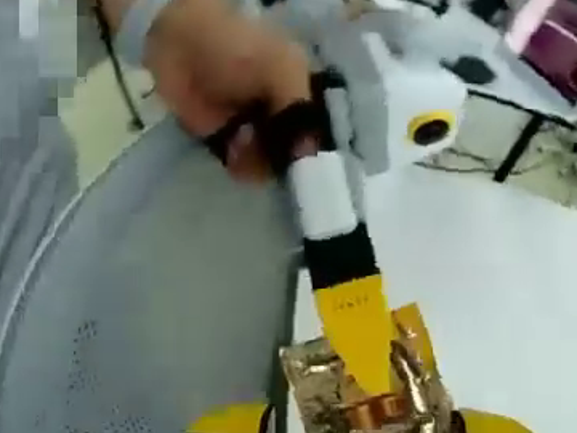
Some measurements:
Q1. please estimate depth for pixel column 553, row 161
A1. 2.175 meters, roughly.

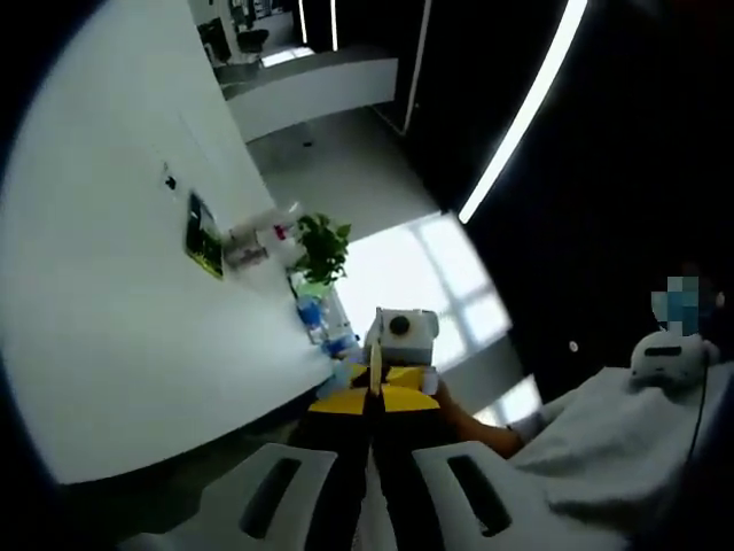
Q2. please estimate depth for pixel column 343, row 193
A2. 2.907 meters, roughly.

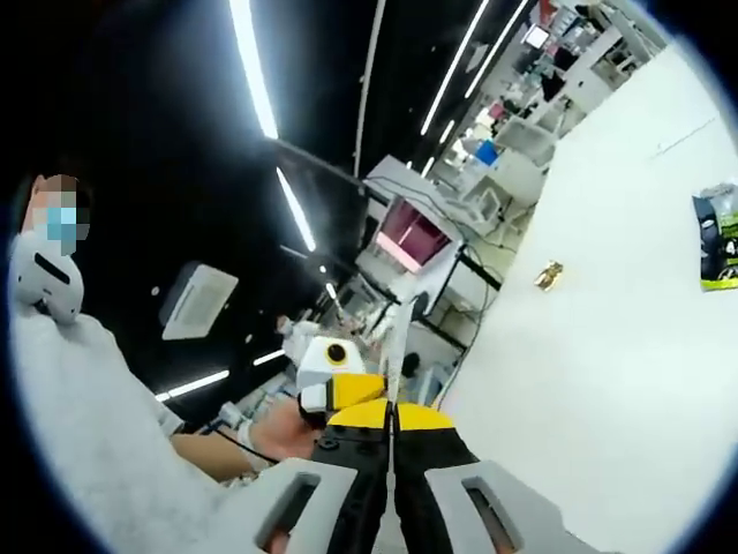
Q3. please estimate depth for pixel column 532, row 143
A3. 1.368 meters, roughly.

